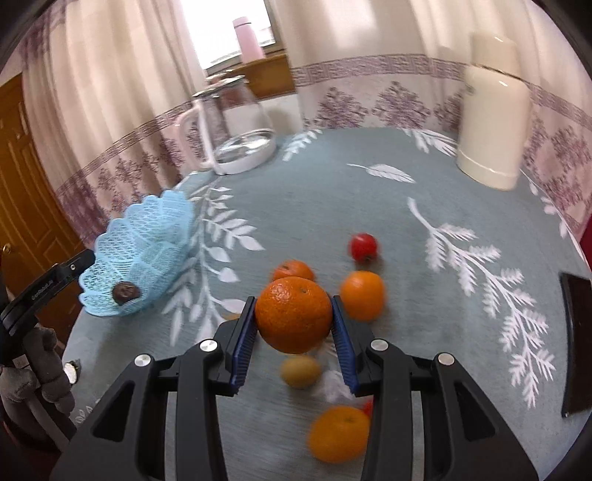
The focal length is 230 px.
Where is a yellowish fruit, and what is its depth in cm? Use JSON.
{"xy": [299, 371], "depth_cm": 14.0}
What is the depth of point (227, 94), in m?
0.35
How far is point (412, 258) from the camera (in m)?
0.20
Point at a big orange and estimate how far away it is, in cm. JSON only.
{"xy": [292, 309], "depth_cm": 9.8}
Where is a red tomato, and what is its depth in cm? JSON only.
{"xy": [362, 244], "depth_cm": 20.5}
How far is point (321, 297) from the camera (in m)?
0.10
